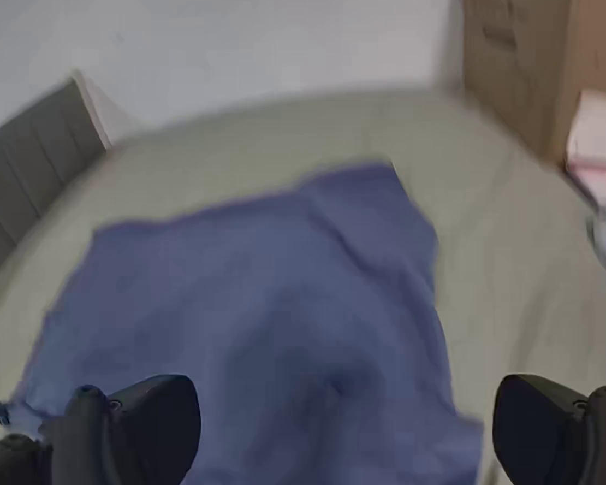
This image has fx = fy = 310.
Taking 0.93m as the threshold, is the point at [218, 253] beyond it from the camera?
[A] No [B] Yes
[A]
Estimate the true distance between the point at [208, 215] and the point at [484, 350].
[A] 0.68m [B] 0.31m [C] 0.46m
[C]
Estimate how far from the lens the point at [208, 215] is.
[A] 0.81m [B] 0.52m
[B]
what is distance of the point at [484, 350] to the camera
[A] 0.51m [B] 0.27m [C] 0.15m
[B]
